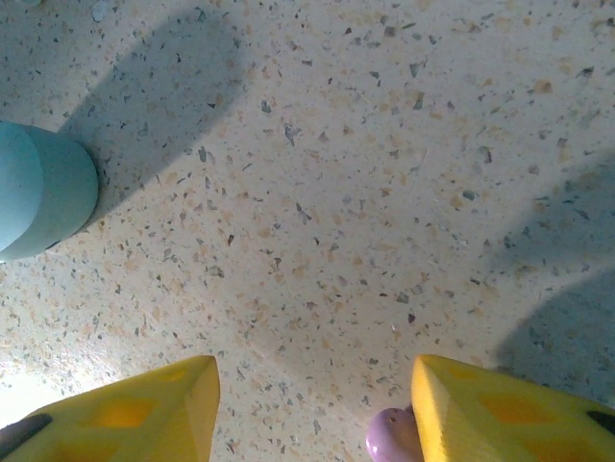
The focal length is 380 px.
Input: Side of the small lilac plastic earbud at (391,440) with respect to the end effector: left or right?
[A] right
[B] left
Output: A
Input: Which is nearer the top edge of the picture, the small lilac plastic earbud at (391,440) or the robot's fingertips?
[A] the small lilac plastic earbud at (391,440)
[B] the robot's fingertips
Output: B
